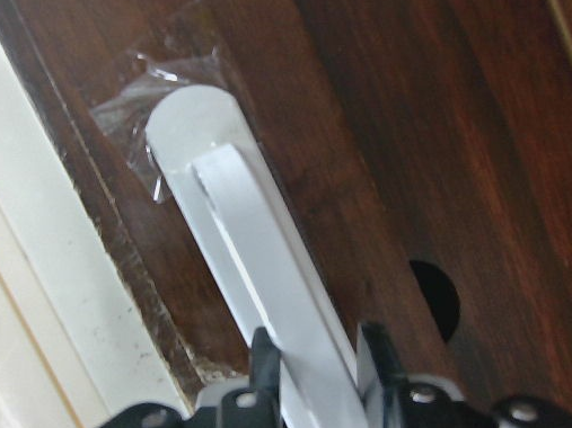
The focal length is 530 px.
farthest of the spot at pixel x=278, y=294 and the spot at pixel x=175, y=376	the spot at pixel x=175, y=376
the spot at pixel x=99, y=119 observed depth	0.176 meters
the spot at pixel x=49, y=374 depth (from camera)	0.195 meters
measured depth of the spot at pixel x=96, y=127	0.177 meters
